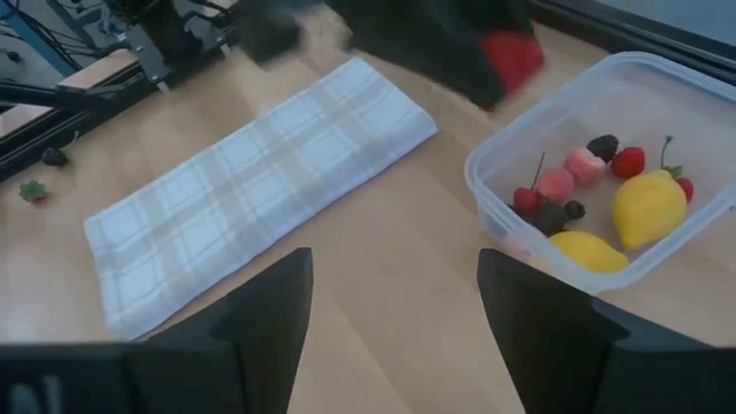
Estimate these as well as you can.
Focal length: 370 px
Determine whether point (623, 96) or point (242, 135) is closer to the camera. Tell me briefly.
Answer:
The closer one is point (623, 96).
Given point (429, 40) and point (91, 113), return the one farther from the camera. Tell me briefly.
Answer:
That would be point (91, 113).
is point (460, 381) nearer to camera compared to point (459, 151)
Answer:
yes
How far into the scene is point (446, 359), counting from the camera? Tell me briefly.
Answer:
26.9 centimetres, roughly.
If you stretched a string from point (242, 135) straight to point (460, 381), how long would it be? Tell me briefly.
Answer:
I'd say 34.3 centimetres.
